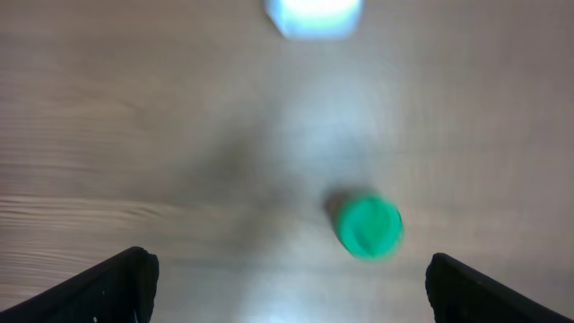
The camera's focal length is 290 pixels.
how far away is the point at (355, 56) from the camera in this shot

About 394 mm.

Distance from the point at (355, 56) to the point at (540, 159)?

About 298 mm.

How far would I have to move to get from the point at (122, 94) to the point at (159, 82) in a straight line?

About 50 mm.

camera to the point at (159, 82) distance pls

About 383 mm.

For this image, determine the depth of the point at (538, 153).

About 405 mm.

